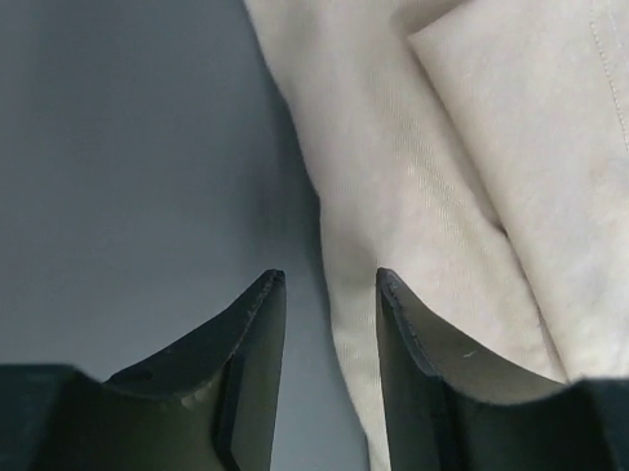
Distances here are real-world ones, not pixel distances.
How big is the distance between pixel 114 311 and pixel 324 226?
0.067 metres

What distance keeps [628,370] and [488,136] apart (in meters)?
0.135

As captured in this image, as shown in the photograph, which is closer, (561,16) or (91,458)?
(91,458)

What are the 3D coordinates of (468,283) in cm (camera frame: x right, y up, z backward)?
(5.4, -1.7, -17.5)

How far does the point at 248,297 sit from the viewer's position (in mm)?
122

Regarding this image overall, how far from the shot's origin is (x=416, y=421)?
88 mm

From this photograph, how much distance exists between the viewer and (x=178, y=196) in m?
0.144

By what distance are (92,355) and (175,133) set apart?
70 mm

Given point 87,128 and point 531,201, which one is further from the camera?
point 531,201

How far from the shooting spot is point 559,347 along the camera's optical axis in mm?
195

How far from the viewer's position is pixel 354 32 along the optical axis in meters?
0.132

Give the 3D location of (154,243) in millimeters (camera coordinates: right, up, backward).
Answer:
(-46, -2, -146)

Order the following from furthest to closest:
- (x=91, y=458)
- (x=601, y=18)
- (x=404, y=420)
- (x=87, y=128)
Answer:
(x=601, y=18) → (x=87, y=128) → (x=404, y=420) → (x=91, y=458)

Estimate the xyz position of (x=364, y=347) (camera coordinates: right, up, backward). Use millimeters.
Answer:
(17, -38, -171)

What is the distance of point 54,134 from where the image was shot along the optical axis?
0.424ft

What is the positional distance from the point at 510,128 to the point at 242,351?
0.111 metres

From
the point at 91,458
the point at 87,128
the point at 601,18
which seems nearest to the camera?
the point at 91,458

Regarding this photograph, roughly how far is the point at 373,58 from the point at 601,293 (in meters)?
0.125

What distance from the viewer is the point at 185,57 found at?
0.132 meters

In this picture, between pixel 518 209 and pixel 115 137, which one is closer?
pixel 115 137

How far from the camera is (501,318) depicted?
0.609 ft

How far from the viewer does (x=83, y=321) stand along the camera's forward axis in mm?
147

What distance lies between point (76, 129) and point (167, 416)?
0.334ft
